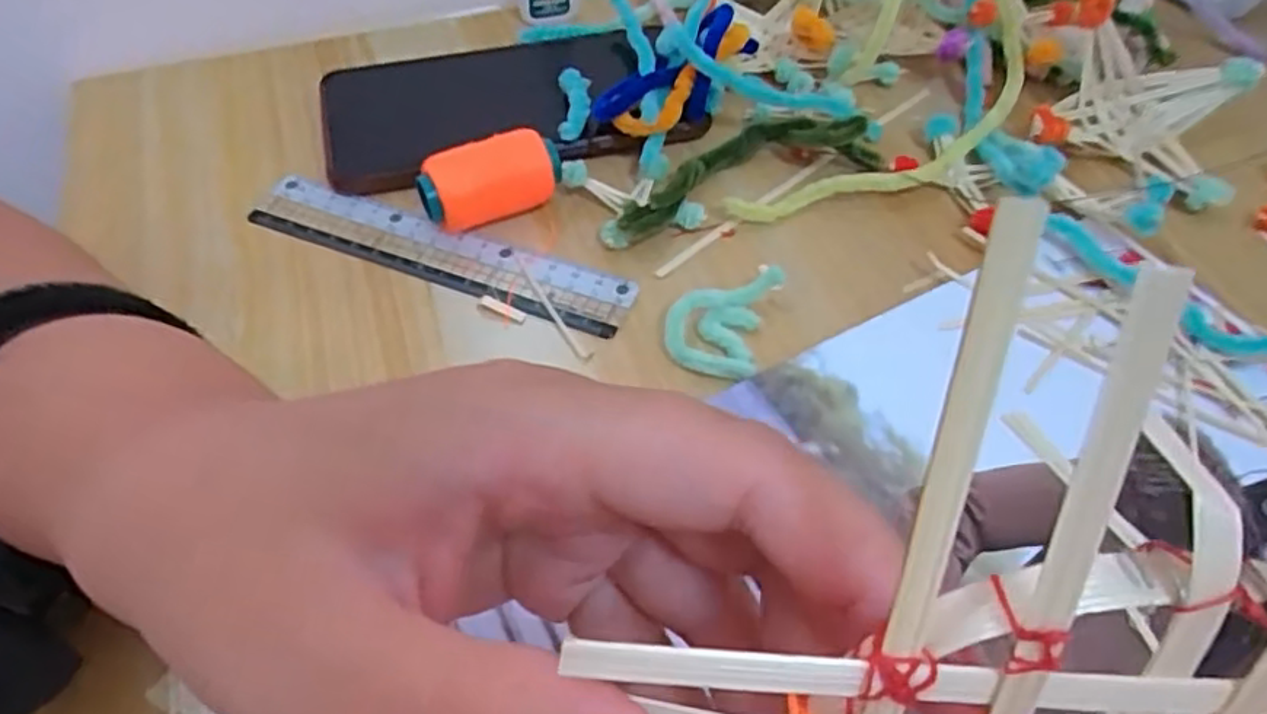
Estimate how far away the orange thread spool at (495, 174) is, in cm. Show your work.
Edge pixels: (422, 203), (553, 161)
Physical size ≈ 5.4 cm
Apparent size = √((553 − 422)² + (203 − 161)²) = 138 px
Focal length ≈ 810 px
Distance from the camera = focal length × physical size / apparent size = 810 × 5.4 / 138 = 31.7 cm
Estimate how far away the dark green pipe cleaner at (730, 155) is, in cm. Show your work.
Edge pixels: (599, 237), (879, 153)
Physical size ≈ 12.0 cm
Apparent size = √((879 − 599)² + (237 − 153)²) = 292 px
Distance from the camera = focal length × physical size / apparent size = 810 × 12.0 / 292 = 33.3 cm
